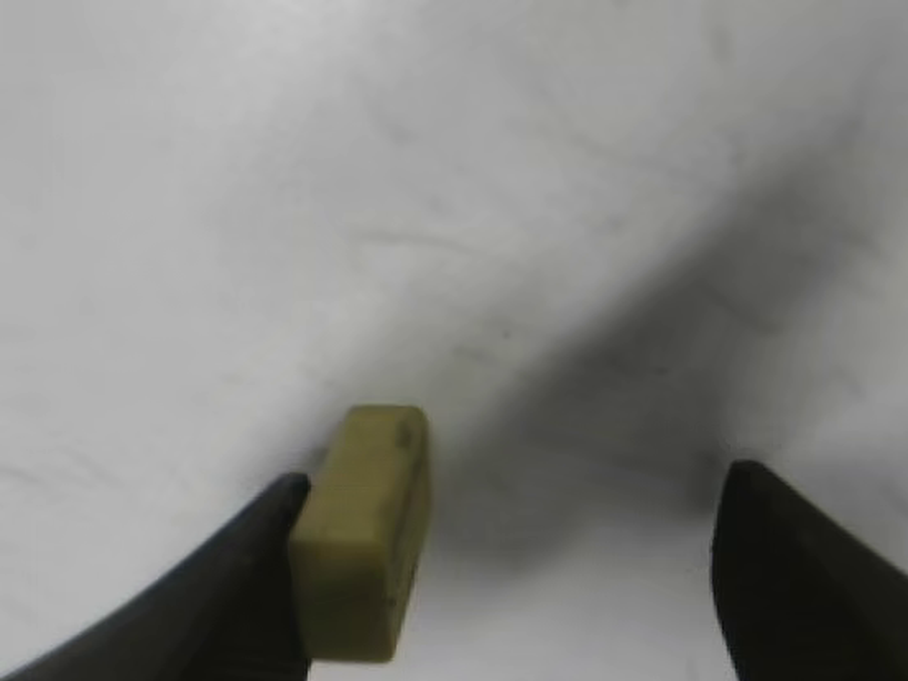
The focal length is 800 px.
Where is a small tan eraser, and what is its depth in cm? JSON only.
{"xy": [364, 530], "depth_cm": 9.9}
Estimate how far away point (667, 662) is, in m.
0.148
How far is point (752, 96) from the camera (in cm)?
9.9
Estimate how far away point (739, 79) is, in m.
0.098
